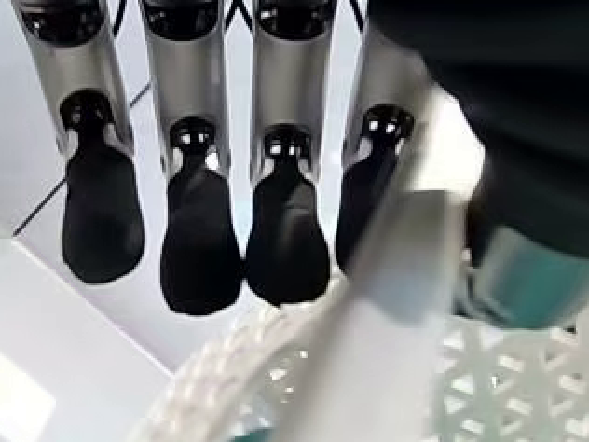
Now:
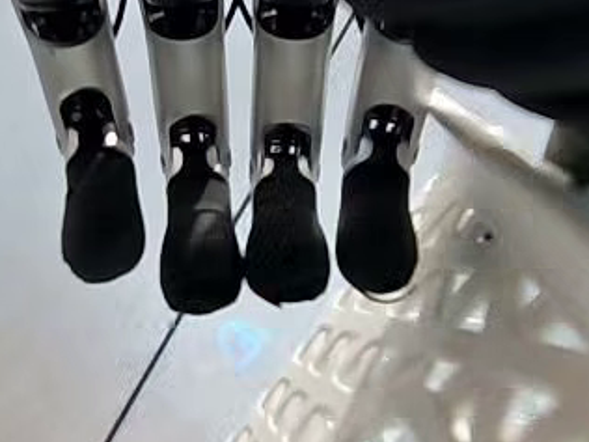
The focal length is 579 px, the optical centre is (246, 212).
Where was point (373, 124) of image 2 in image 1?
on the gripper
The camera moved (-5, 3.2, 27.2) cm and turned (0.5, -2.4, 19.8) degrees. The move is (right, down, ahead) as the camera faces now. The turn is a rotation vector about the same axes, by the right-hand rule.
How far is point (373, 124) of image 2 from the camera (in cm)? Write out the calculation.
Match in image 1: it moves with the camera, so can't triangulate
Depth by eye ~ 12.4 cm
